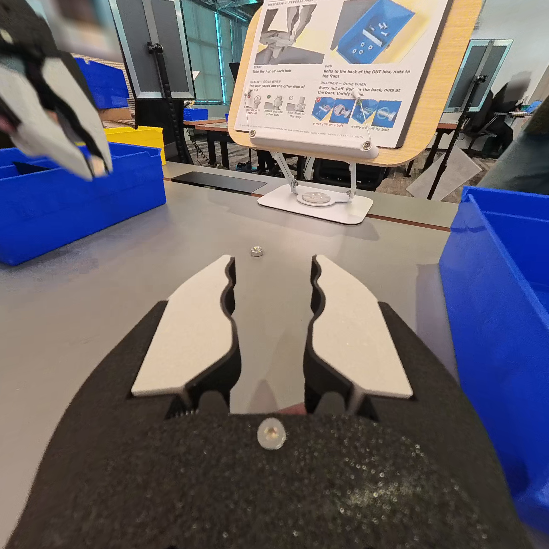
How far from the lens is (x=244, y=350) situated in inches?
8.22

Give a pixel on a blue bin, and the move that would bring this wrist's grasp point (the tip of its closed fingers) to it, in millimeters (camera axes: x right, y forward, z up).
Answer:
(74, 196), offset (-286, 187, 103)

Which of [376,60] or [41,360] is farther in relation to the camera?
[376,60]

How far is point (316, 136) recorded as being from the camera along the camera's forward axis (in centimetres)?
35.2

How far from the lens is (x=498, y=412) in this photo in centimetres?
12.9

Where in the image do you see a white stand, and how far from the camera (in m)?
[318,205], 0.480 m

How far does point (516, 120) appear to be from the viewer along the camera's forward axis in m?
4.426

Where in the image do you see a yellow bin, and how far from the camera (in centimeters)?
(139, 136), 65.3 centimeters

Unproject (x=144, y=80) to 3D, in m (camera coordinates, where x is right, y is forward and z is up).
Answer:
(-0.518, 0.919, 0.775)

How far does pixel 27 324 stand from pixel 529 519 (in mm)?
385

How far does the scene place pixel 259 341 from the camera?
0.711 ft

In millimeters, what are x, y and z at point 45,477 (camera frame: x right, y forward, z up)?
(-46, 46, -41)

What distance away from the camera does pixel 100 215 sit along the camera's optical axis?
1.229ft

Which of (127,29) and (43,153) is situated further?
(127,29)

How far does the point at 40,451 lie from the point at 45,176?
1.026 feet

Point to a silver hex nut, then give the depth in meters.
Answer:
(257, 251), 0.340 meters

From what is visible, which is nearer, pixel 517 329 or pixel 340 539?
pixel 340 539

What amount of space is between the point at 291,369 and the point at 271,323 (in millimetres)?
52

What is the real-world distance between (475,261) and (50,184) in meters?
0.490

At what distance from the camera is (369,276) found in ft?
0.991

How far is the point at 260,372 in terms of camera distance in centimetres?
19.2
